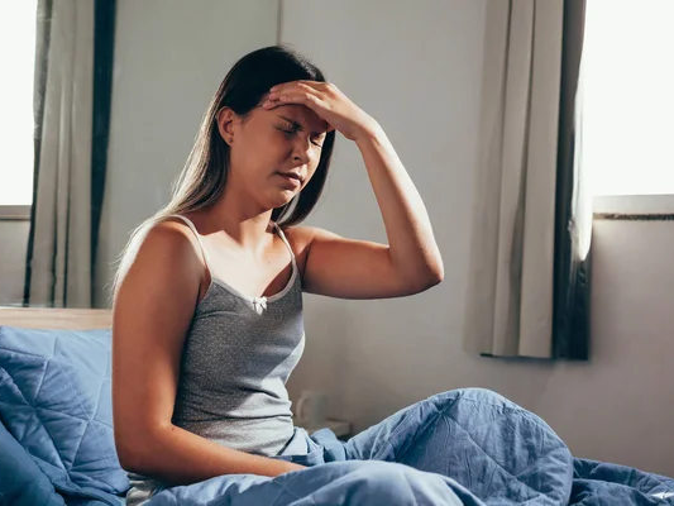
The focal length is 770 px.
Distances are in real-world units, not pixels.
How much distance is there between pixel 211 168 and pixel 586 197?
1.36 meters

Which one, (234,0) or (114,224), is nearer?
(114,224)

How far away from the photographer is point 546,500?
3.71 ft

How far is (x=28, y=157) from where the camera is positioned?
1848 mm

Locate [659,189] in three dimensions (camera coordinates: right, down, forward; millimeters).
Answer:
(974, -193, 2328)

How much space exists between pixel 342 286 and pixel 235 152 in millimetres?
346

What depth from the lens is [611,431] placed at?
227 cm

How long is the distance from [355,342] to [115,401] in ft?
5.74

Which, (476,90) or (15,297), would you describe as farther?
(476,90)

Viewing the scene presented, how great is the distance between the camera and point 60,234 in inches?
75.8

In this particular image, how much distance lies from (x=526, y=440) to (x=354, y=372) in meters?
1.52

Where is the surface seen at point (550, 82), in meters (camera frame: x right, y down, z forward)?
(0.64, -0.51, 2.31)

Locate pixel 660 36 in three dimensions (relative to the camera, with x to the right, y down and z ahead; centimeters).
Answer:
(98, -66, 234)

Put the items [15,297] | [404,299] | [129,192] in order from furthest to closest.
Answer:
[404,299] > [129,192] > [15,297]

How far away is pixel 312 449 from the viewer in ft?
4.30

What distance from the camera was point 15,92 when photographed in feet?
6.00

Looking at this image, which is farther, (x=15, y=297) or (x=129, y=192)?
(x=129, y=192)

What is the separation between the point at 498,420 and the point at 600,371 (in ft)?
3.69

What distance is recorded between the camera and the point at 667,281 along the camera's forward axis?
222 centimetres

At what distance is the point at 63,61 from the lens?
1936 millimetres

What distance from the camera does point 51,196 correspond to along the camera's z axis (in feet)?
6.25

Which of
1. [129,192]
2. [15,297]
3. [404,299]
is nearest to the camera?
[15,297]

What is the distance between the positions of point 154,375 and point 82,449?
0.54 m
